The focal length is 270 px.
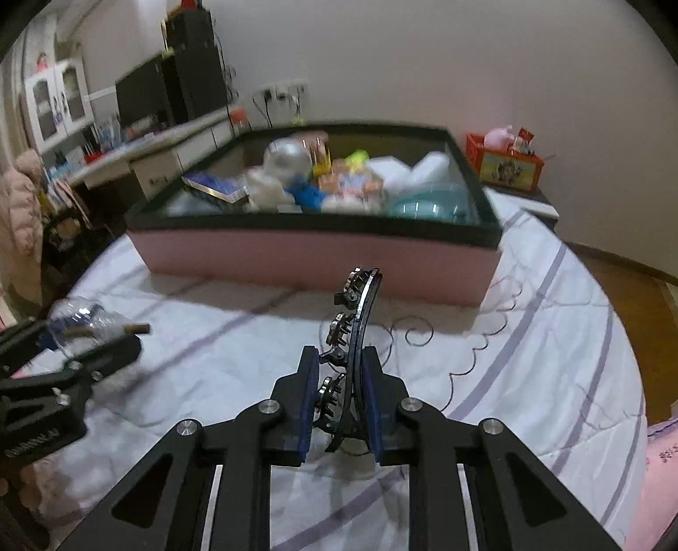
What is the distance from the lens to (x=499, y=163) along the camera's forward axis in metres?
0.880

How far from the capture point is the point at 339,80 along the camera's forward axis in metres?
0.979

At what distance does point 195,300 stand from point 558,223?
168.5cm

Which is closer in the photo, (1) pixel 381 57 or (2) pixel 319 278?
(2) pixel 319 278

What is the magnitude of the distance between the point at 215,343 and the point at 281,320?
0.044 m

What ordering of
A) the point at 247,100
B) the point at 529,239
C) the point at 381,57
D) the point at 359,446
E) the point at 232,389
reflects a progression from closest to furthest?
the point at 359,446 < the point at 232,389 < the point at 529,239 < the point at 381,57 < the point at 247,100

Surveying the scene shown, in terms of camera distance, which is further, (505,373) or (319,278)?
(319,278)

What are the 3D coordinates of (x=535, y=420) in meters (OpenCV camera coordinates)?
(0.099, 0.071, 0.095)

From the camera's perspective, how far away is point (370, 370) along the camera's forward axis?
0.097 m

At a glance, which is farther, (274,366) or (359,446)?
(274,366)

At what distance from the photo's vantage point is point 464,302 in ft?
0.507

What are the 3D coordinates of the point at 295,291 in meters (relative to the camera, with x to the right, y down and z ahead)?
(-0.028, 0.010, 0.176)

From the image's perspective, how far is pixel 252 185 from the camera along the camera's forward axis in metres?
0.205

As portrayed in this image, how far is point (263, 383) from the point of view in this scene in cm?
12.9

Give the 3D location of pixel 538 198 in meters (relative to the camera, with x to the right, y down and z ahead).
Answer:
(0.831, -0.332, 0.873)

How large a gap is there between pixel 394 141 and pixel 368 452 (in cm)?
31.8

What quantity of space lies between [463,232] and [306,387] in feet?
0.336

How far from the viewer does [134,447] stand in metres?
0.095

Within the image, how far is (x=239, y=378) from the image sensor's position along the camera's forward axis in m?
0.131

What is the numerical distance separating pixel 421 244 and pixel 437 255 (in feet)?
0.037

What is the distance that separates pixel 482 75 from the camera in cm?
80.0

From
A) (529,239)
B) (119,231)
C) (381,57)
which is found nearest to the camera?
(529,239)

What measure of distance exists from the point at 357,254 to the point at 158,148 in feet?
3.453
